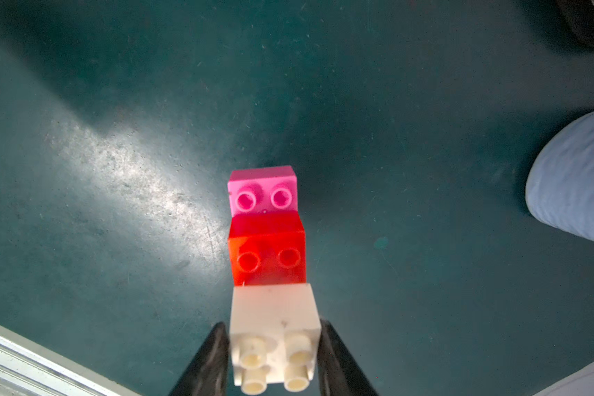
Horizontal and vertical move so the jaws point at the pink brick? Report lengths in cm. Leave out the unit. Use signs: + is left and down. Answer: 0.2, -4.4
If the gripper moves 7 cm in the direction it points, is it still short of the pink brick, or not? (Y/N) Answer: N.
